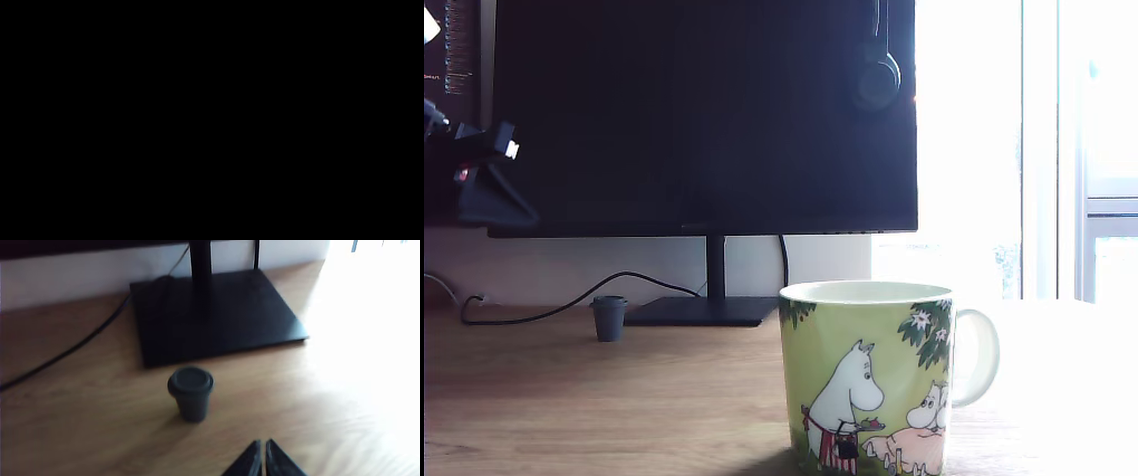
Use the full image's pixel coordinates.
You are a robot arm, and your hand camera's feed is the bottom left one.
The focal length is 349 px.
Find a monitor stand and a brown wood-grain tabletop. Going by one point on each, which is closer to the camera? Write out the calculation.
Monitor stand: pixel (215, 313), depth ≈ 41.0 cm
Brown wood-grain tabletop: pixel (100, 441), depth ≈ 27.9 cm
Compare the depths: 27.9 < 41.0
Closer: brown wood-grain tabletop
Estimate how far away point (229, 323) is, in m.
0.397
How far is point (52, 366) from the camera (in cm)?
34.8
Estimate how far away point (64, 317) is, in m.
0.418
